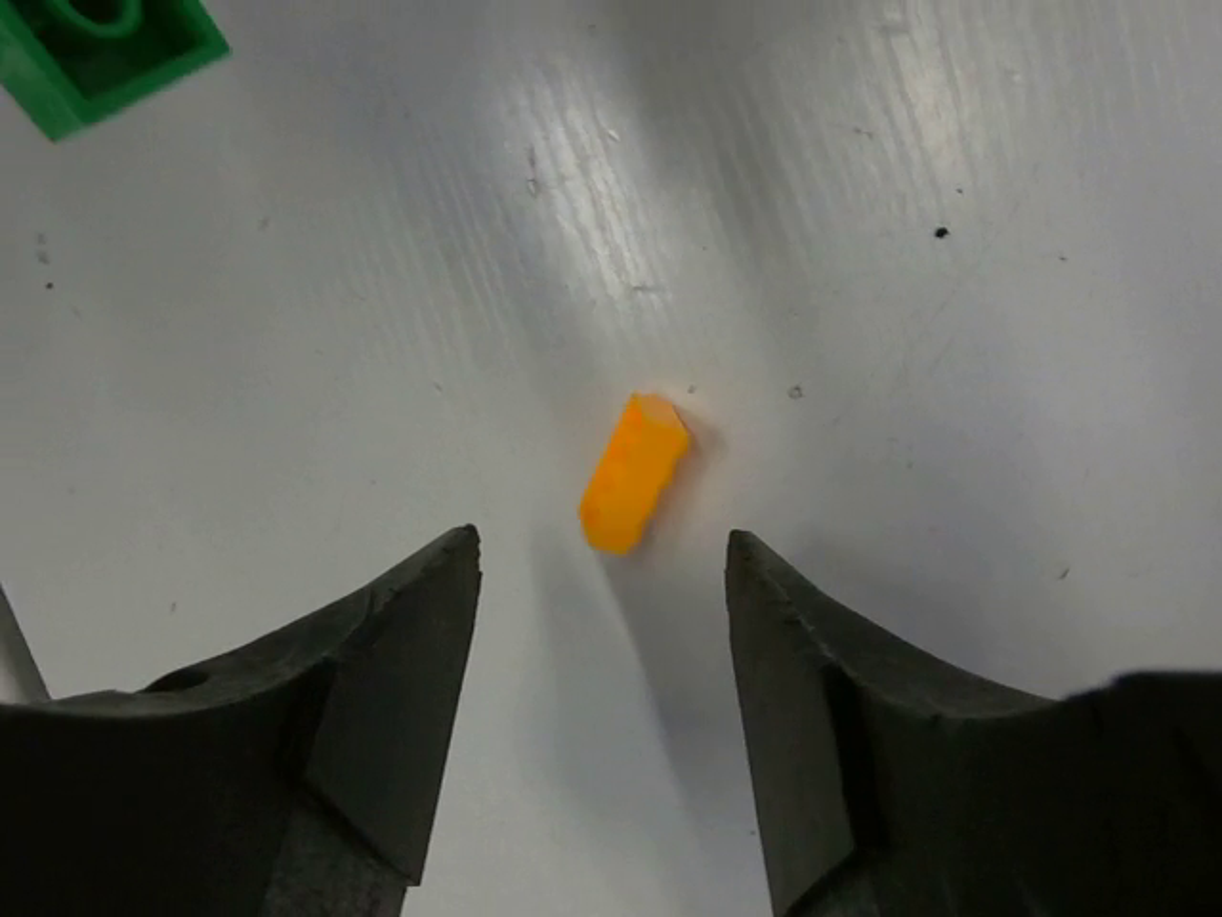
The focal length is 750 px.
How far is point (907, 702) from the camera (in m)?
0.067
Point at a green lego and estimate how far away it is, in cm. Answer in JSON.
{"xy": [79, 58], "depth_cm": 6.1}
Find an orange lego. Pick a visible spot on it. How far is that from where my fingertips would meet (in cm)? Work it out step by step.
Where the fingertips would meet: pixel (599, 547), depth ≈ 14.9 cm
Orange lego: pixel (652, 438), depth ≈ 16.1 cm
Ahead = object depth - fingertip depth = 16.1 - 14.9 = 1.2 cm
Right of the fingertips ≈ 1.1 cm
Down from the fingertips ≈ -2.2 cm
Total distance = sqrt(ahead^2 + right^2 + down^2) = sqrt(1.2^2 + 1.1^2 + (-2.2)^2) = 2.7 cm
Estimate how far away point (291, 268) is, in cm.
19.3
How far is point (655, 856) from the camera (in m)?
0.195
